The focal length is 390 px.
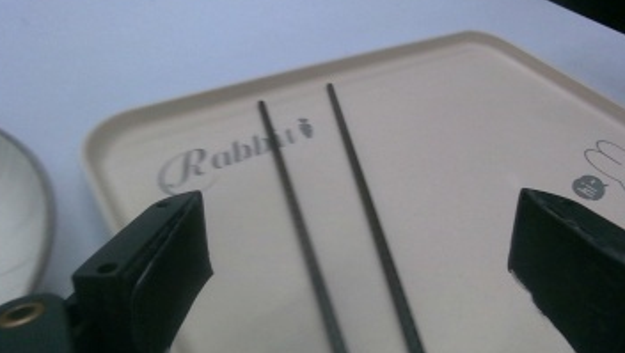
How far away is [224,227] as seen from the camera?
0.615 feet

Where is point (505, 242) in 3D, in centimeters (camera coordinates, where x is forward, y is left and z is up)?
(20.6, -10.5, -3.6)

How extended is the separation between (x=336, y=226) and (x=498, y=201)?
0.104 metres

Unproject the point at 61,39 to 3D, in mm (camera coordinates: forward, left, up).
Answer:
(284, 182, 99)

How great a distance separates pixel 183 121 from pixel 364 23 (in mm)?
226

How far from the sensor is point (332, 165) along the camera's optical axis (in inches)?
9.01

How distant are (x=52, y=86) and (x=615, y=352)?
0.974ft

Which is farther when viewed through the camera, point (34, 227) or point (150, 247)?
point (34, 227)

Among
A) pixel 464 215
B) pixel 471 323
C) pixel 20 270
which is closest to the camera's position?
pixel 20 270

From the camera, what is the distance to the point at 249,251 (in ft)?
0.592

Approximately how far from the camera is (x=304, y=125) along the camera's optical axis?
0.825ft

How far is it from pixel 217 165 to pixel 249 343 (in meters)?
0.101

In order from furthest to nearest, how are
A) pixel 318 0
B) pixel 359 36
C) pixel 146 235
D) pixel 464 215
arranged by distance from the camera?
pixel 318 0 > pixel 359 36 > pixel 464 215 > pixel 146 235

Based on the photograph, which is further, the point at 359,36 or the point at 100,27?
the point at 359,36

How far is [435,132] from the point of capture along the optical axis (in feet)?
0.878

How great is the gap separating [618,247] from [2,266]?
19.4 cm

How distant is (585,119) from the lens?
31.0 cm

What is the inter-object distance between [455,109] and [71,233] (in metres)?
0.259

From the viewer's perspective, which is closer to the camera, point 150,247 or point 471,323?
point 150,247

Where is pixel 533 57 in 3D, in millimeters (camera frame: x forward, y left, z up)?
(357, -208, 112)

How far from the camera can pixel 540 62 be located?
1.158 feet

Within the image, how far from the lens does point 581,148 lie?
0.920 ft

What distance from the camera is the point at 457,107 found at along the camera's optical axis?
0.294 metres
